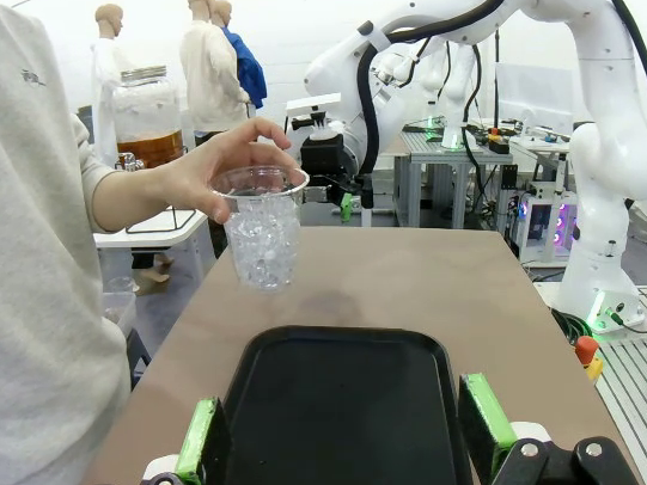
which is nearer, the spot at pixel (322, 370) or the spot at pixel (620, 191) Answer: The spot at pixel (322, 370)
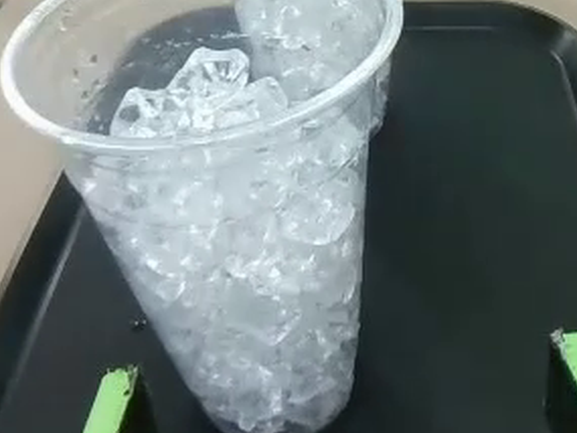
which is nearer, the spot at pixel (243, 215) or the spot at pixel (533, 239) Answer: The spot at pixel (243, 215)
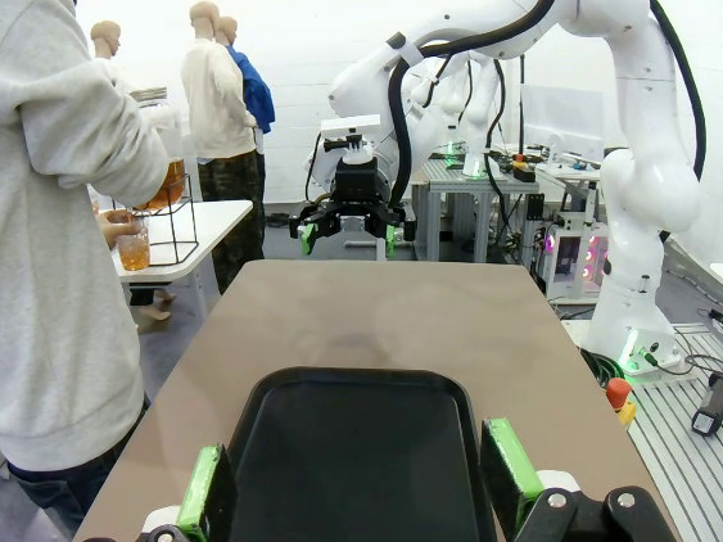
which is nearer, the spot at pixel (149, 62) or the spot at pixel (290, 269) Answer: The spot at pixel (290, 269)
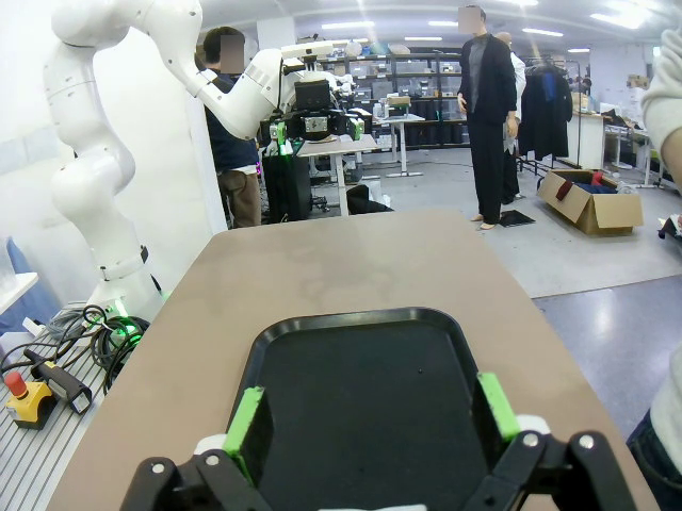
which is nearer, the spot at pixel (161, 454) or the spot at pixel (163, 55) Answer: The spot at pixel (161, 454)
